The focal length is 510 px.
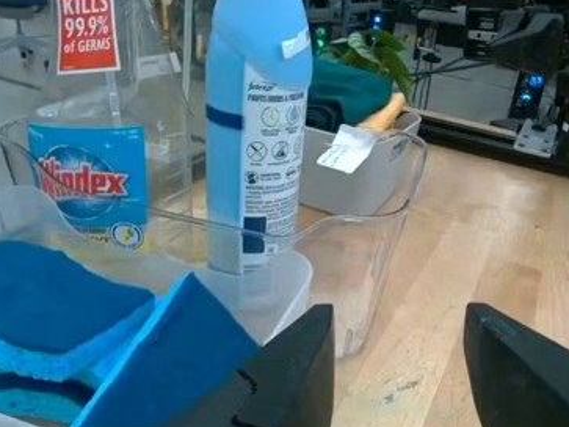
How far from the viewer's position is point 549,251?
1.478 ft

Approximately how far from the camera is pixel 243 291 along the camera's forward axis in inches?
11.41

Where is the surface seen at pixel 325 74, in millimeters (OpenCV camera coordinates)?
(43, -141, 522)

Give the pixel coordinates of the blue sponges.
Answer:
[33,297]

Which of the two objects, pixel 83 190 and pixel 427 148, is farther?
pixel 427 148

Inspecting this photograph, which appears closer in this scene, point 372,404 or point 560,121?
point 372,404

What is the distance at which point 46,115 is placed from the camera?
11.84 inches

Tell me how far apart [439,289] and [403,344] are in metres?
0.078

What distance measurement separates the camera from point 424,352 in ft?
1.063

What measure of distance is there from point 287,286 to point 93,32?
6.66 inches

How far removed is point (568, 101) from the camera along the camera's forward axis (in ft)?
2.084

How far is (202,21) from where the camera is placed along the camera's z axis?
0.331 meters

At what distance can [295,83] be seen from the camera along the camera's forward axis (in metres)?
0.271

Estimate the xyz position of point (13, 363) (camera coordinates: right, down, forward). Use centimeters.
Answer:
(-11.0, 6.2, 22.0)

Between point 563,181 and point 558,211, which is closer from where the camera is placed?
point 558,211

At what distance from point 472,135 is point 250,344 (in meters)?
0.570

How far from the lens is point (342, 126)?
0.446 metres

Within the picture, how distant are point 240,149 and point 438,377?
7.19 inches
